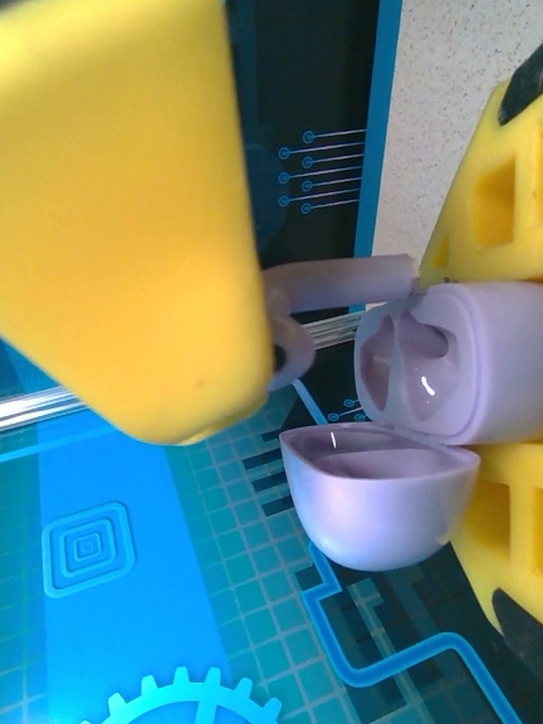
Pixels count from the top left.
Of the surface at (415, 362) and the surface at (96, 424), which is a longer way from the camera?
The surface at (96, 424), it's more distant.
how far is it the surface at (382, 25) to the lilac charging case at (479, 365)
Approximately 0.757 m.
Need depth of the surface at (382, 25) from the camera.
I'd estimate 0.650 m.
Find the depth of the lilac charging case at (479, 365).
The depth is 0.052 m.
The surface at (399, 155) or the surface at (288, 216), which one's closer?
Pretty sure it's the surface at (399, 155).
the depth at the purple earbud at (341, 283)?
0.062 m.
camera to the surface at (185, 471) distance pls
The depth is 0.736 m.
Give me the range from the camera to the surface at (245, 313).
That's 0.044 m.
